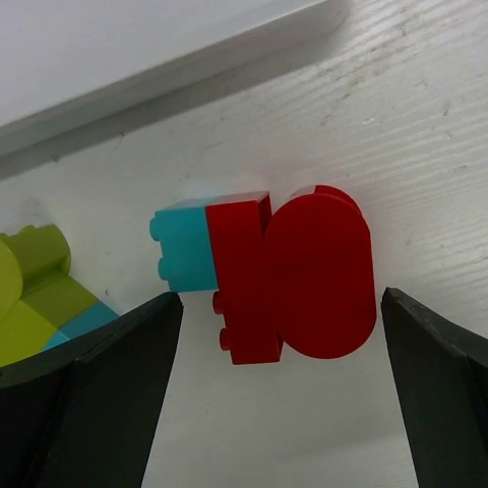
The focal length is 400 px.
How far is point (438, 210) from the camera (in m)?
0.17
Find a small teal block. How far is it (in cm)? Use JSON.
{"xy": [100, 314], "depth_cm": 18.4}
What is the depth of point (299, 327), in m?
0.15
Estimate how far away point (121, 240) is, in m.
0.18
